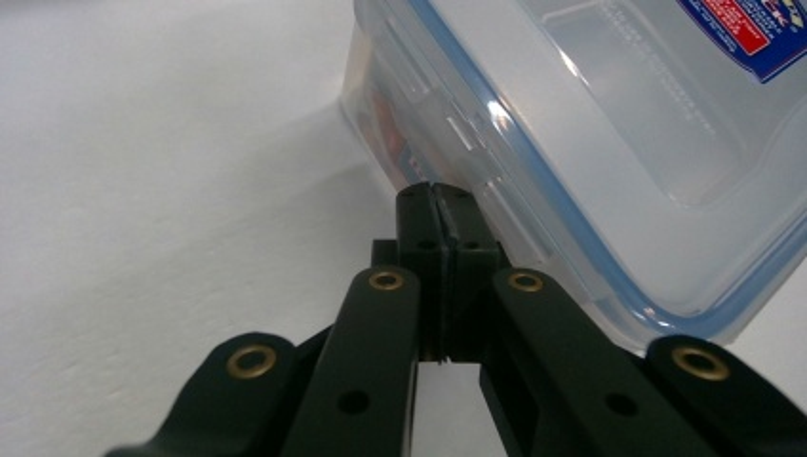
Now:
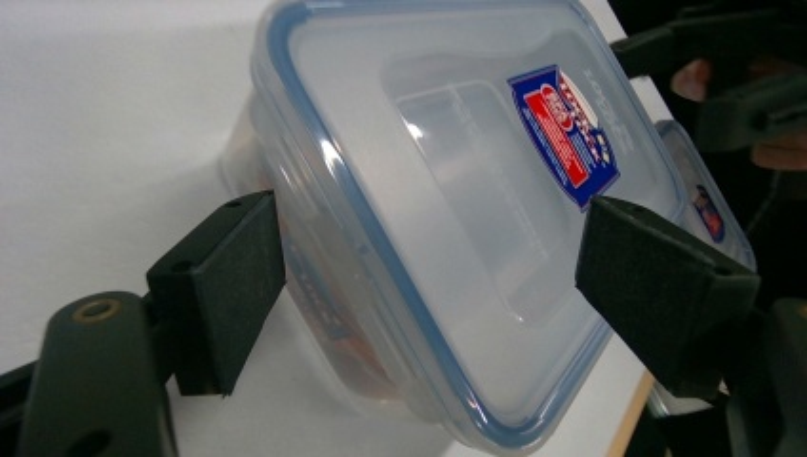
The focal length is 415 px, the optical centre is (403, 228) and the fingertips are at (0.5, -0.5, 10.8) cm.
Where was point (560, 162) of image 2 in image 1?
[723, 27]
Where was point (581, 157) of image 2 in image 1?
[756, 20]
